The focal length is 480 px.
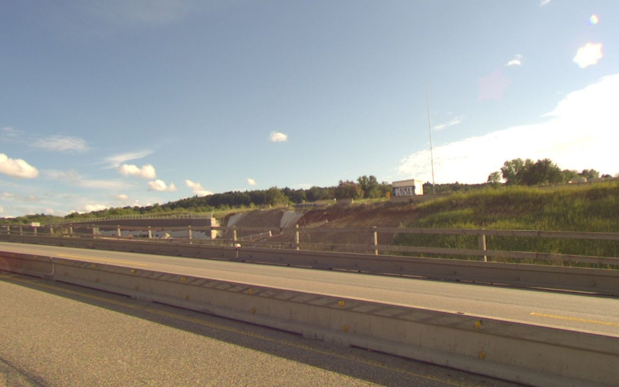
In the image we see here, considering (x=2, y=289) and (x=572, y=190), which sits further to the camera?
(x=572, y=190)

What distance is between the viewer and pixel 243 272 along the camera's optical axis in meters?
12.7

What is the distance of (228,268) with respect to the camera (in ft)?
45.3

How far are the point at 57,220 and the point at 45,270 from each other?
25.2 m

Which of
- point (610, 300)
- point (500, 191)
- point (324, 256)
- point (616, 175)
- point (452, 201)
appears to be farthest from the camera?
point (452, 201)

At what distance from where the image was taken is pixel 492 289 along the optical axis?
10.1 metres

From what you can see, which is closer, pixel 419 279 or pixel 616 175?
pixel 419 279

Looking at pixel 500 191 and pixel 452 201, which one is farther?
pixel 452 201

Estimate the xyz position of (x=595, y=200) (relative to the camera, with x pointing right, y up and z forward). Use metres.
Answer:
(25.69, -0.61, 43.14)

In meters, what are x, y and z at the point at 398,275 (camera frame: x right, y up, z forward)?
(2.39, -2.15, 12.78)

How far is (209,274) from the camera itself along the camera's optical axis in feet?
38.2

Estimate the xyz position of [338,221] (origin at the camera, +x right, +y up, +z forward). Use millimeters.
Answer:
(4716, -4442, 76715)

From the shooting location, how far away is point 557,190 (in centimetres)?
4682

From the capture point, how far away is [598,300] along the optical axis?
853 centimetres

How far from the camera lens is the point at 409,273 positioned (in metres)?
12.5

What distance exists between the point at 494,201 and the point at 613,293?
43.6 meters

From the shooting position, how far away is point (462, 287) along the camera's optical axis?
10245mm

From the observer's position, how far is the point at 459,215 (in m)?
50.2

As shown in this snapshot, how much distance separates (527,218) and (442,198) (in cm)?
1514

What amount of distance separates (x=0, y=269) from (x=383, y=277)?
998 cm

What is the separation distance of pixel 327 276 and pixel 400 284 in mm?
2091

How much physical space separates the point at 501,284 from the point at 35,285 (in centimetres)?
1024

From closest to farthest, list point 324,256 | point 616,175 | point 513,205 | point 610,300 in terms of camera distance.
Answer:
point 610,300 < point 324,256 < point 616,175 < point 513,205
